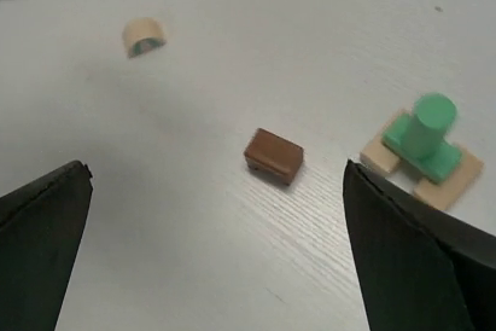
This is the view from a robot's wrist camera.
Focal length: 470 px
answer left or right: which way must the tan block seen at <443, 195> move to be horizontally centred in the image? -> left
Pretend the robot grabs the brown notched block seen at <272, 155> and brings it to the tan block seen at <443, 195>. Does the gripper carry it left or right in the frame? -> right
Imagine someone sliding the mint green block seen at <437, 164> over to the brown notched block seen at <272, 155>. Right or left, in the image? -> left
